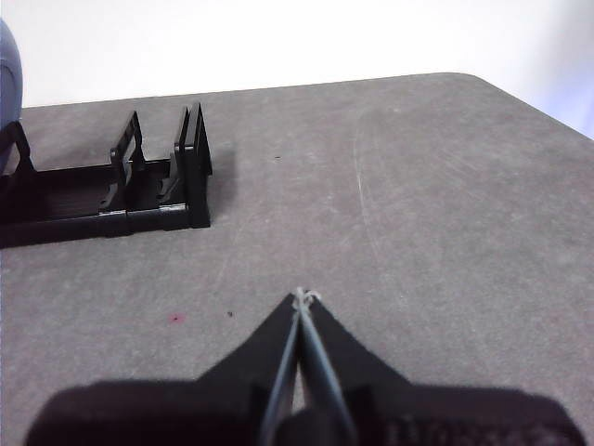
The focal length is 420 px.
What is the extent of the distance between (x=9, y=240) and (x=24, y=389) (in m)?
0.17

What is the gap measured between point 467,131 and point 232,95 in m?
0.38

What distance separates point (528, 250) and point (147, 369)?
29.2cm

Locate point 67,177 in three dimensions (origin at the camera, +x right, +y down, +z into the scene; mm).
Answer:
(-247, -47, 439)

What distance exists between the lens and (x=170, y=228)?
37.7cm

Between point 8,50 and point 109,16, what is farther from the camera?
point 109,16

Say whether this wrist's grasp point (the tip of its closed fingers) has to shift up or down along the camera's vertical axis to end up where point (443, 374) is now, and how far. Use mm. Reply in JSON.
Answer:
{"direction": "down", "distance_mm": 63}

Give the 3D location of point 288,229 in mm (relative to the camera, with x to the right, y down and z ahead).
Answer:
(-14, 7, 371)

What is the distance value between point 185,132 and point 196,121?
2.1 centimetres

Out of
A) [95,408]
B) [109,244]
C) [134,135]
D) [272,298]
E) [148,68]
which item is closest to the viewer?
[95,408]

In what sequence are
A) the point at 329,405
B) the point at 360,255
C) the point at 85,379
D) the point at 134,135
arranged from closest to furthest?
1. the point at 329,405
2. the point at 85,379
3. the point at 360,255
4. the point at 134,135

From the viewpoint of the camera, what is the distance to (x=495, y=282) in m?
0.30

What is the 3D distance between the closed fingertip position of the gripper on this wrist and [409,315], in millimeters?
169

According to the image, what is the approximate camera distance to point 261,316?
0.29 metres

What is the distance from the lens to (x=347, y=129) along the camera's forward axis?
0.56 meters

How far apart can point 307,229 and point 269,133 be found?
0.755 feet

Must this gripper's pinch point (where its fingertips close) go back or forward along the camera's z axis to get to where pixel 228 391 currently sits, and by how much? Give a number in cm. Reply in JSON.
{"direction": "back", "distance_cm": 7.7}

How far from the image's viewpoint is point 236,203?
1.357 ft

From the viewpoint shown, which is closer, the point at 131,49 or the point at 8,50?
the point at 8,50

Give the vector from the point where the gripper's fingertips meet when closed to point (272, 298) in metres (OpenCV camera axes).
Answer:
(-0.023, 0.029, 0.166)

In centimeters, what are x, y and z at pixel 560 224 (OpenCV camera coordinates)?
(22.0, 0.2, 36.2)

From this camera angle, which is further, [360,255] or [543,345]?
[360,255]

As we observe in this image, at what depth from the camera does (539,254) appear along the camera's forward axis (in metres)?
0.33

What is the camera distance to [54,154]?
525 millimetres

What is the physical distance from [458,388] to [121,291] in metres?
0.30

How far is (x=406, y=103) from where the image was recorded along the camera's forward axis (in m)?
0.63

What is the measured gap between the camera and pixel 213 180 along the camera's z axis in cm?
45.4
